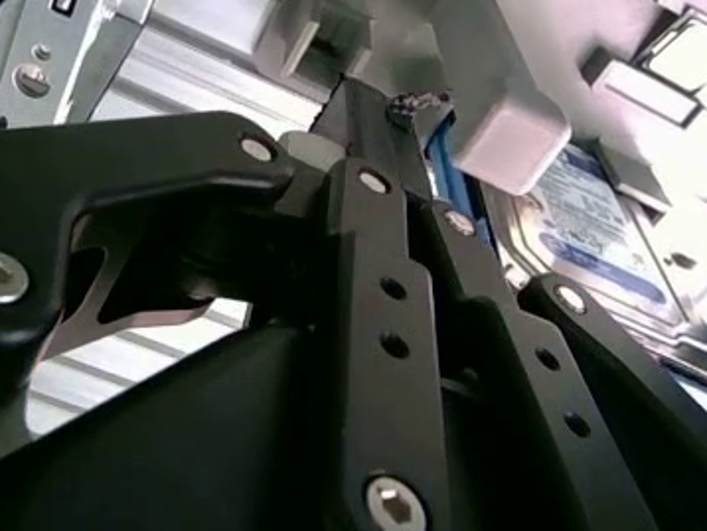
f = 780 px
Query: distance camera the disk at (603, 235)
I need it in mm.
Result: 322
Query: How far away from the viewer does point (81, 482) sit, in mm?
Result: 63
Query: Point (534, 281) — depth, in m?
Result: 0.12
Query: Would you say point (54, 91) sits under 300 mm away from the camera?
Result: Yes
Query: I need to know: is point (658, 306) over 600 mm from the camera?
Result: No
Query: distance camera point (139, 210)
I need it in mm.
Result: 94
